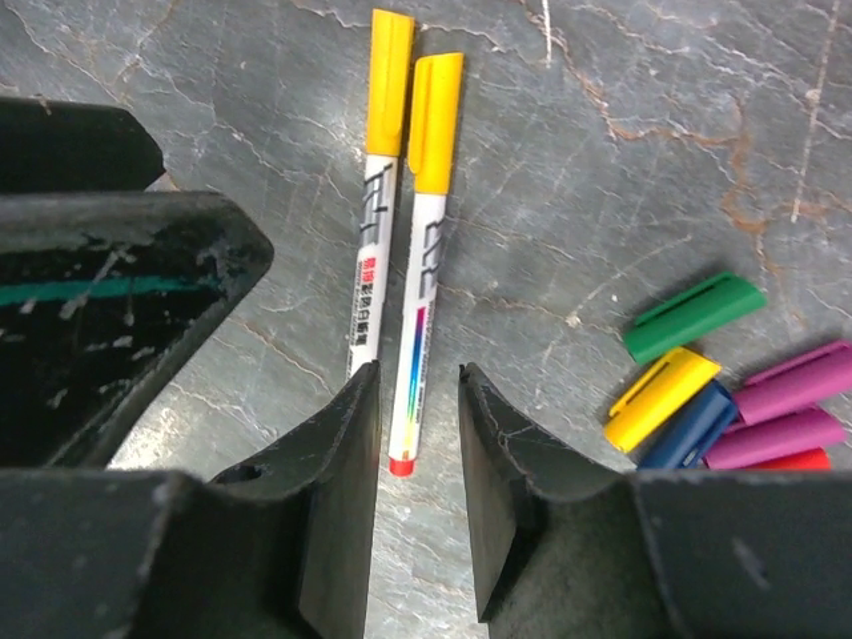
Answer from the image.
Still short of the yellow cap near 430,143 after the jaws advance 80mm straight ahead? No.
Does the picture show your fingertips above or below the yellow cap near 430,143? Below.
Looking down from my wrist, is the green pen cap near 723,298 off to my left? No.
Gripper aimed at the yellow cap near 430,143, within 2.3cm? No.
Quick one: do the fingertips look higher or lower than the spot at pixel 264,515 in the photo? Higher.
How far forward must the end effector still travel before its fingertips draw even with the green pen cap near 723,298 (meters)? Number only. 0.023
